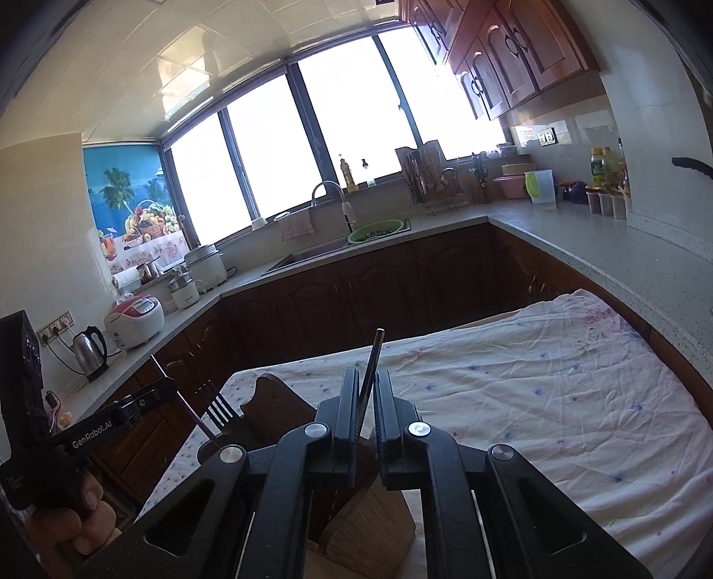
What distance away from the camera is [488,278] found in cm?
117.1

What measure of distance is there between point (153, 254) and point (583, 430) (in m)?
2.364

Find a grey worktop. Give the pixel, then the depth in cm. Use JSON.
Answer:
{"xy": [579, 241], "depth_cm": 50.6}

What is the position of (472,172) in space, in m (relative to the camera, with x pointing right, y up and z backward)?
(0.617, 0.747, -1.322)

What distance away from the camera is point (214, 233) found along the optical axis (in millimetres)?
2048

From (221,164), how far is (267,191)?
51.0cm

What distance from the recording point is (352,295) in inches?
51.36

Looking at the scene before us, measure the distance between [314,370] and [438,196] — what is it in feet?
4.140

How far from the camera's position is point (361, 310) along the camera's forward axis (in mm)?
1336

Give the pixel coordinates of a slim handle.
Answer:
(373, 361)

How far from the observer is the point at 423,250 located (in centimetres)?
117.2

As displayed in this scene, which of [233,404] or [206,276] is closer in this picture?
[233,404]

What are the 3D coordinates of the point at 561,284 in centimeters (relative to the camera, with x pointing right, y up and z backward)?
(49.4, 5.3, -55.1)

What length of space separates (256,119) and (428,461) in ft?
7.594

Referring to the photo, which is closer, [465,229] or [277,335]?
[465,229]

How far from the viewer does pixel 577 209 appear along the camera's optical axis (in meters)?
0.763

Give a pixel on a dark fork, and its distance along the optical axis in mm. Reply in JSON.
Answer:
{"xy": [219, 408], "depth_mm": 200}

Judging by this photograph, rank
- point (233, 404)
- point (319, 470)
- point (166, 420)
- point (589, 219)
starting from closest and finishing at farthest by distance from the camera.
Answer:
point (319, 470) < point (233, 404) < point (589, 219) < point (166, 420)

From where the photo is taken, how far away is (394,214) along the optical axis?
1609 millimetres

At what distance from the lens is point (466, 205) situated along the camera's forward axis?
138.5cm
